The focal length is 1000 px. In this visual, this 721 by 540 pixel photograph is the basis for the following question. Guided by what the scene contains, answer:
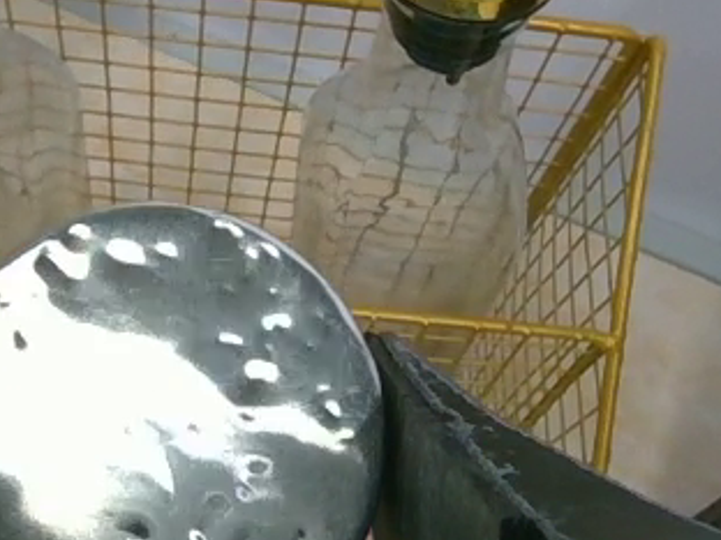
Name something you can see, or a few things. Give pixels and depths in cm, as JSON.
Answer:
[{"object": "shiny metal lid", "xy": [149, 448], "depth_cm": 11.7}]

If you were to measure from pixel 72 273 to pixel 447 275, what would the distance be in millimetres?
146

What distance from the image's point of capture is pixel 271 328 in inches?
4.83

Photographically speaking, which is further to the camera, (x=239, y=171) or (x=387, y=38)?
(x=239, y=171)

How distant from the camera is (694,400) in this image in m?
0.488

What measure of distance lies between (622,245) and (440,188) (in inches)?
2.19

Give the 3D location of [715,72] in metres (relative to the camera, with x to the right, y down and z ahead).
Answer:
(0.151, -0.087, 0.461)

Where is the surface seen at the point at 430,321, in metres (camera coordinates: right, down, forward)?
(0.017, 0.013, 0.262)

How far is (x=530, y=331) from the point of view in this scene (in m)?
0.263

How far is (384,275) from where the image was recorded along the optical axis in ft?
0.839

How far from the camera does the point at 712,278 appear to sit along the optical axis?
0.521 m

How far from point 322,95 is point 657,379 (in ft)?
0.979

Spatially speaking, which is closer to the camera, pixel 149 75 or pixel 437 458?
pixel 437 458

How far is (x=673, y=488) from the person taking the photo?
1.533 feet

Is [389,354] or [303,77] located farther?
[303,77]

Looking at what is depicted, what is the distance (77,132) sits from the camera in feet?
0.811

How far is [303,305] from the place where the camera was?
0.408ft
